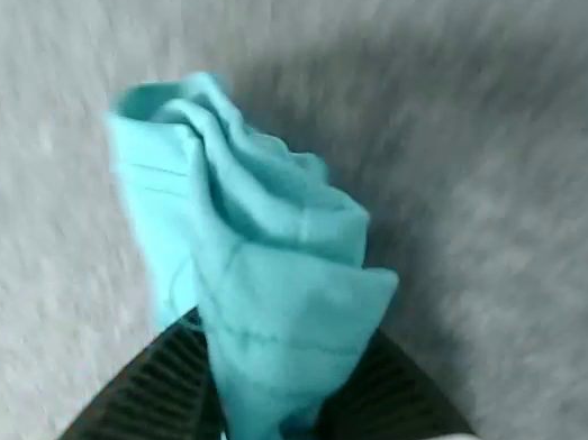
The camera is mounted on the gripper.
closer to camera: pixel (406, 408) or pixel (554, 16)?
pixel (406, 408)
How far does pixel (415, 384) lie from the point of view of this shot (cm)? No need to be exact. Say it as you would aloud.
ten centimetres
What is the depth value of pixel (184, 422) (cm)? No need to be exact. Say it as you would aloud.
nine centimetres
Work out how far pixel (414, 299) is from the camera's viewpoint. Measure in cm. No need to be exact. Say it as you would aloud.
seventeen centimetres
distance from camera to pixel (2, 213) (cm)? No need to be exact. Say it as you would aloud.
twenty-eight centimetres
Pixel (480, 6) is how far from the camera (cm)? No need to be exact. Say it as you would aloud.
fifteen centimetres
